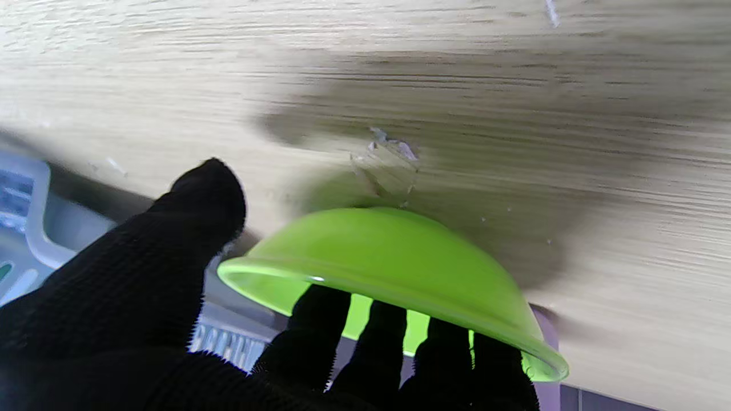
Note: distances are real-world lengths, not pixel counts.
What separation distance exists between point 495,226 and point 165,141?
0.510 feet

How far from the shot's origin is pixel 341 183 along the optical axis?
0.135 metres

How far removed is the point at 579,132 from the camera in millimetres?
79

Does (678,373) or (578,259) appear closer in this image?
(578,259)

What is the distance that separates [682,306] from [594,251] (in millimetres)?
67

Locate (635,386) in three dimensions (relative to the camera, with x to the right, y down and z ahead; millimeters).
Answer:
(290, 181, 318)

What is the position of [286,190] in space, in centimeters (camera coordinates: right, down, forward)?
(-3.4, -1.0, 15.6)

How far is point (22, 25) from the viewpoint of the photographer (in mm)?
106

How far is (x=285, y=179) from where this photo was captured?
147 mm

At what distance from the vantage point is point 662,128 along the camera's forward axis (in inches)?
2.81

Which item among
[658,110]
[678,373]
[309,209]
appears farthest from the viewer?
[678,373]

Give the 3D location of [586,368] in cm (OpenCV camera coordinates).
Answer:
(23.2, 15.8, 31.0)

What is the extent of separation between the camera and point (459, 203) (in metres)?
0.122

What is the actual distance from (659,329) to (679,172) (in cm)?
14.9

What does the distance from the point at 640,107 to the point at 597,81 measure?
12 mm

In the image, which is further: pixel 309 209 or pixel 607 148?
pixel 309 209

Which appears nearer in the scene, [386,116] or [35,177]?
[386,116]

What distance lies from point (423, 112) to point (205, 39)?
0.065 m

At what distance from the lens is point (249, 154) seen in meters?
0.136

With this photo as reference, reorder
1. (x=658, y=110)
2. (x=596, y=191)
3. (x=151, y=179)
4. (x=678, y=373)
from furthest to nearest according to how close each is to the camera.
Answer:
(x=678, y=373) → (x=151, y=179) → (x=596, y=191) → (x=658, y=110)

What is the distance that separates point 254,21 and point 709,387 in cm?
40.7

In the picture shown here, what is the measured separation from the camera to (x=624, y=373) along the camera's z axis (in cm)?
28.5

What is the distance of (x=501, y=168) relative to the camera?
9.8 cm
